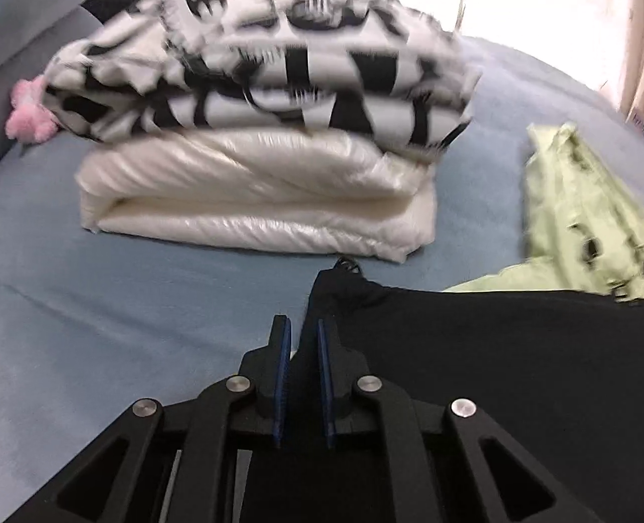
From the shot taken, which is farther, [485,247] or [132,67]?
[485,247]

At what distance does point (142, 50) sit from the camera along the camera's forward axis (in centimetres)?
13.3

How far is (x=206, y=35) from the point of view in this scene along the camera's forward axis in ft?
0.457

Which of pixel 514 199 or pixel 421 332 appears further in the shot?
pixel 514 199

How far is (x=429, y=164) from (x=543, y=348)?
158 millimetres

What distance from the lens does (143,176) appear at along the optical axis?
0.175 meters

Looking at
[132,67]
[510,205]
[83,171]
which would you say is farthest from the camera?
[510,205]

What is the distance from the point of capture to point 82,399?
0.136 m

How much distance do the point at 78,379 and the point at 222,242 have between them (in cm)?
14.4

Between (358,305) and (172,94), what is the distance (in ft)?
0.570

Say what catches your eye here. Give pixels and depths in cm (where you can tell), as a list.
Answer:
- blue bed [38, 300]
- light green garment [584, 225]
- black garment [539, 365]: 17.1 cm
- folded white puffy quilt [253, 200]: 19.2 cm

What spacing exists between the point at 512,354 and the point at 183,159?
0.250m

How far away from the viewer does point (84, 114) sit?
0.496ft

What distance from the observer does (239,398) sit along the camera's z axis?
75mm

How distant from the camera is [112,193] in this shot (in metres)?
0.187

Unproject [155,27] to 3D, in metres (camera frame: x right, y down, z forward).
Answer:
(-0.112, -0.158, 0.141)

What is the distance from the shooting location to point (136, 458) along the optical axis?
0.050m

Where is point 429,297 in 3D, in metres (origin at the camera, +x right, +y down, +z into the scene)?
(0.070, 0.024, 0.193)
